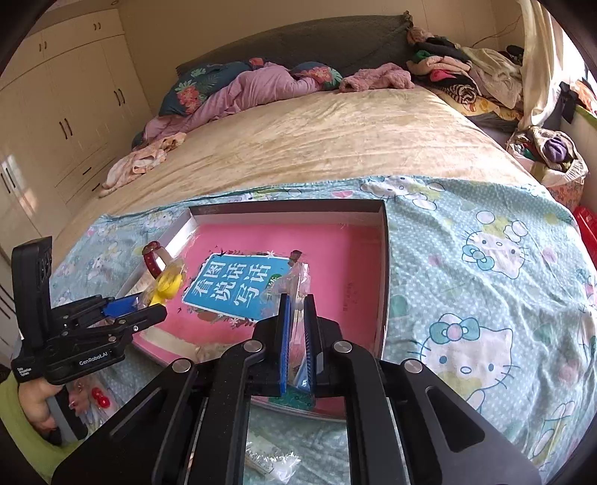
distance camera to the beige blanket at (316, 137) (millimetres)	537
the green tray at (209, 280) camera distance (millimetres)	no green tray in this image
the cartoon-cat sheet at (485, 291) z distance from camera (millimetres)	164
